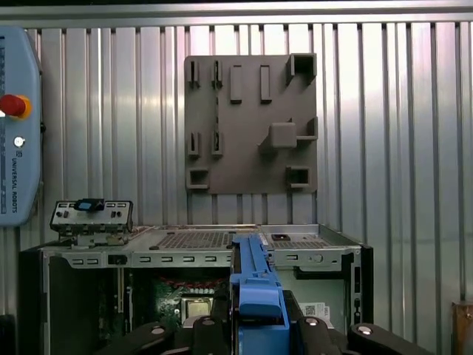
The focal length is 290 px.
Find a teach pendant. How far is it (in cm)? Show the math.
Pixel: (14, 125)
Edge pixels: (20, 28), (20, 224)
Size in the image = 224 - 28 = 196 px
True size ~ 28.6 cm
Depth = focal length * true size / size in the image = 290 * 28.6 / 196 = 42.3 cm
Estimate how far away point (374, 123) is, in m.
0.467
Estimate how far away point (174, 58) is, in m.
0.465
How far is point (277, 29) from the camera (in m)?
0.466
